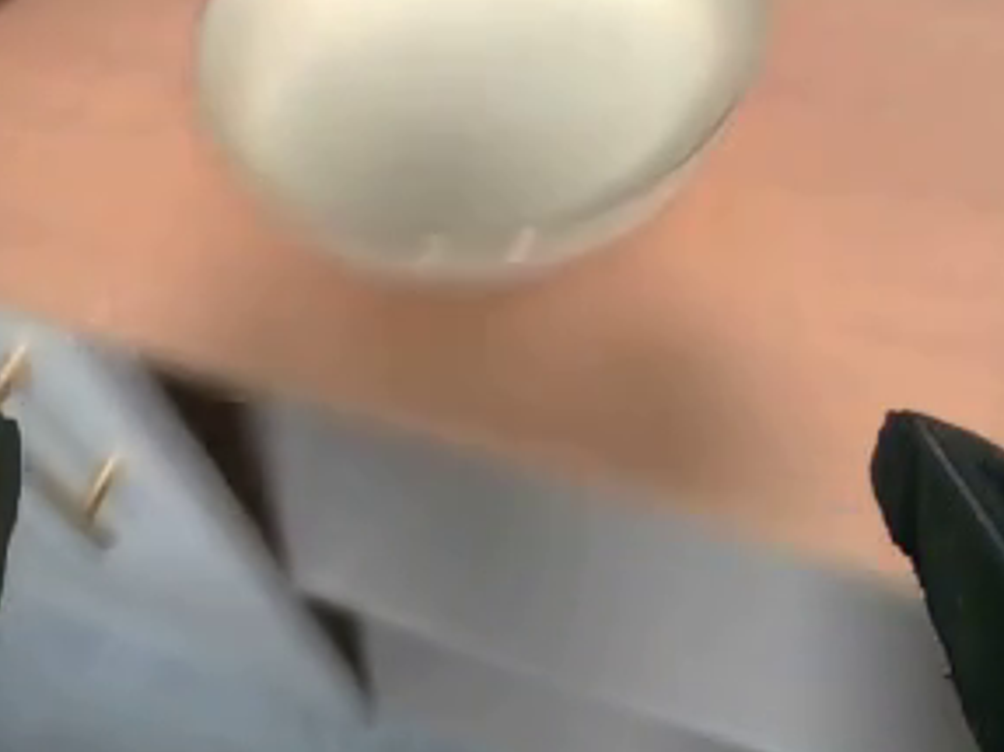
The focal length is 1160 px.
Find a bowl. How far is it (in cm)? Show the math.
Location: (481, 47)
Endpoints: (201, 62), (757, 62)
Apparent size = 757 - 201 = 556 px
Physical size ~ 13.4 cm
Depth = focal length * physical size / apparent size = 1160 * 13.4 / 556 = 28.0 cm
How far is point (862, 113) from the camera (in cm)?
26.9
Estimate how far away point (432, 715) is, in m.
0.885
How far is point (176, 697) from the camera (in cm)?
105.6
